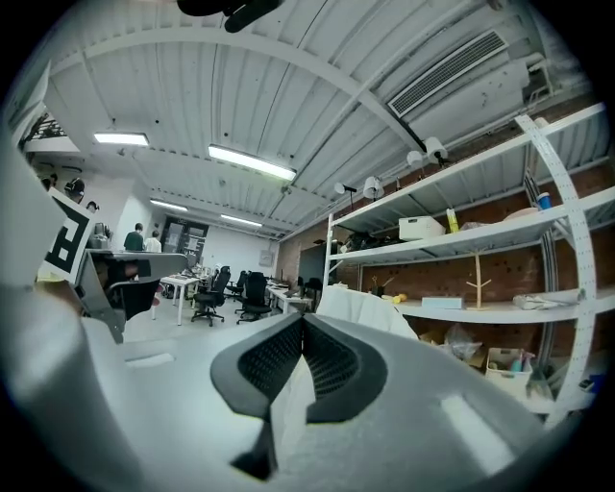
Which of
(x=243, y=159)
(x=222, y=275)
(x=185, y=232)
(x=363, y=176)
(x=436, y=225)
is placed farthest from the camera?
(x=185, y=232)

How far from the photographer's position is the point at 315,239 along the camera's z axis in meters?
3.40

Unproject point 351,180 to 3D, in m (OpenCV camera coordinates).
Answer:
(0.821, -1.100, 2.359)

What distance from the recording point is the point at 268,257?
526.5 cm

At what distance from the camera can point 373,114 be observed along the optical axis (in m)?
1.19

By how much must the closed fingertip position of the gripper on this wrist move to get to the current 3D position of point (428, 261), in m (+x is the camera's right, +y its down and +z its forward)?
(1.231, 0.135, 1.068)

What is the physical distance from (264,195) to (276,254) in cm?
271.1

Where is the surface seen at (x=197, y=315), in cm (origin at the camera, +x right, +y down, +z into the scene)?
(-206.1, 140.7, 225.2)

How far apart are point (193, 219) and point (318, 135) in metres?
4.96

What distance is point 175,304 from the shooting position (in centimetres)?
252.8

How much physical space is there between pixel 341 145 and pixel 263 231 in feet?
13.33

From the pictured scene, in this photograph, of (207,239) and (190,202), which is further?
(207,239)

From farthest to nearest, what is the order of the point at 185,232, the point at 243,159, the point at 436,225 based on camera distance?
the point at 185,232 > the point at 243,159 > the point at 436,225

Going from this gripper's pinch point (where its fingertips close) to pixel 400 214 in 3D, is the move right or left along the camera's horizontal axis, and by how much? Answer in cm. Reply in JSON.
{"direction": "right", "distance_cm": 97.0}

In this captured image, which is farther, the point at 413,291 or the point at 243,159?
the point at 243,159

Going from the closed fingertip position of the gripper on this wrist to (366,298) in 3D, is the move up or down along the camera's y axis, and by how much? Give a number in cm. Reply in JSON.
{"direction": "down", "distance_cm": 8.1}

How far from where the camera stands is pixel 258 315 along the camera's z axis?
278.5 cm

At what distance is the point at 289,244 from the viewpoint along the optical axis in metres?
4.90

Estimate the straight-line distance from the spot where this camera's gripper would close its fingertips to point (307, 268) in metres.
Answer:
2.49

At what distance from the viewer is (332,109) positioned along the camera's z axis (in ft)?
4.00

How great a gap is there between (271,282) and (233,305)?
130.0 centimetres

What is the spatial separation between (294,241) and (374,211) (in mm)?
3435

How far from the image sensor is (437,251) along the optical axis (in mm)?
919

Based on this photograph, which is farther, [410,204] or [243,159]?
[243,159]

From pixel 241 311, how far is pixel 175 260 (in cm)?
395.4

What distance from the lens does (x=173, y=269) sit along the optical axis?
0.15 metres

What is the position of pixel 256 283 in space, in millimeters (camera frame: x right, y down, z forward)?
(-1016, 867, 2910)
